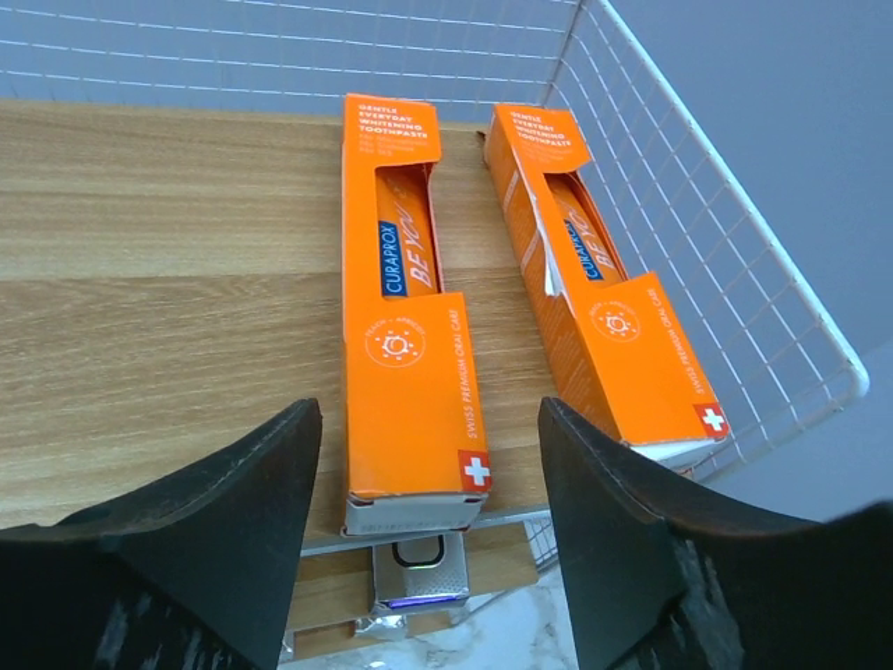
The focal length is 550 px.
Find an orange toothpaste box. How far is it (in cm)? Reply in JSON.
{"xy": [416, 445], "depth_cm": 13.3}
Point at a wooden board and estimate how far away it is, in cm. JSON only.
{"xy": [172, 237], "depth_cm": 19.5}
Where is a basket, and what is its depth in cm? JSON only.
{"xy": [783, 369], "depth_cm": 15.3}
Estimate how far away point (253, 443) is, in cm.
10.9
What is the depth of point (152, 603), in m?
0.065
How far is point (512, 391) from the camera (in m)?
0.189
